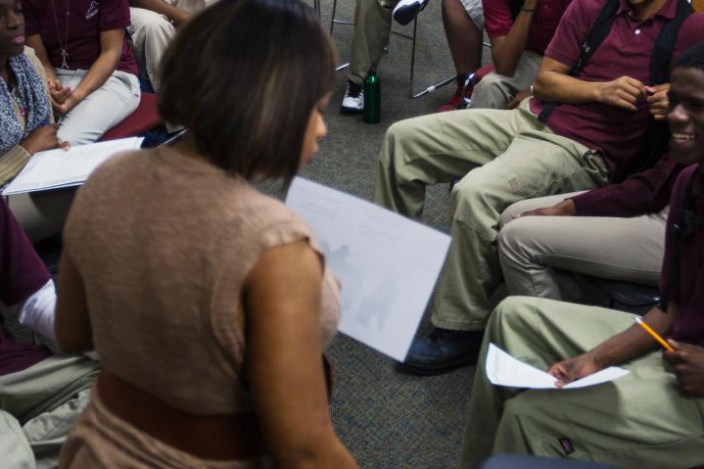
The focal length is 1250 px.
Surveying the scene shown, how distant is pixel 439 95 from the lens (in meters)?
4.86

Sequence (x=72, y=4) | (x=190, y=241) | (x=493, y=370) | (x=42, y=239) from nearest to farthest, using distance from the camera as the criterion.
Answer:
(x=190, y=241) → (x=493, y=370) → (x=42, y=239) → (x=72, y=4)

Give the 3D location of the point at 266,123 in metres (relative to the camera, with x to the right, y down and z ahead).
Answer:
(-0.09, -0.11, 1.24)

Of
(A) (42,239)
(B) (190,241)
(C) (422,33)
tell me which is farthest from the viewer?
(C) (422,33)

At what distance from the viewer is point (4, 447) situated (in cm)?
211

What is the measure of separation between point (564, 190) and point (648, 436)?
1042 mm

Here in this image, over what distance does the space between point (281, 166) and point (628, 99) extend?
1947mm

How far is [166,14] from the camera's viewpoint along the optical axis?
4287 mm

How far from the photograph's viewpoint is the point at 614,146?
3.15 meters

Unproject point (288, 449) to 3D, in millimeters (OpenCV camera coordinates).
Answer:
(-64, 214, 1256)

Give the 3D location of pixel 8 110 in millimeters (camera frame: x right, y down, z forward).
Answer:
(-815, -294, 2920)

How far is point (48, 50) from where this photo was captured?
11.9 ft

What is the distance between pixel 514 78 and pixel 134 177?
252 cm

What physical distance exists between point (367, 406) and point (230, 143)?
73.8 inches

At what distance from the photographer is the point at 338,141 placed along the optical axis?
4.48 metres

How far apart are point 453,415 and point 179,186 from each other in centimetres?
186

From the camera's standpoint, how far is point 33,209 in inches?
113

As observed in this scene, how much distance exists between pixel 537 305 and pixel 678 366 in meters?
0.38

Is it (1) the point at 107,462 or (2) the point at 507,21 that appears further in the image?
(2) the point at 507,21

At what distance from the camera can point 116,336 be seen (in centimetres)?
133

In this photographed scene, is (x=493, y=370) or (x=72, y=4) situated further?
(x=72, y=4)

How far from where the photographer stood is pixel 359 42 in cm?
463
